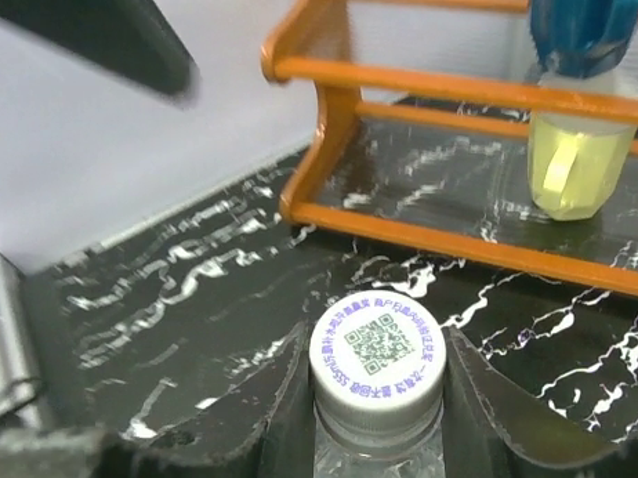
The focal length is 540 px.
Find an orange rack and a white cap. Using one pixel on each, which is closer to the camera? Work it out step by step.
Orange rack: at (310, 47), depth: about 46.5 cm
White cap: at (377, 355), depth: about 11.3 cm
Comparison: 11.3 < 46.5
Closer to the camera: white cap
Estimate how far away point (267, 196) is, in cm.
58.2
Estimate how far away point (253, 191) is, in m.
0.589
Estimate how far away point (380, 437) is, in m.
0.113
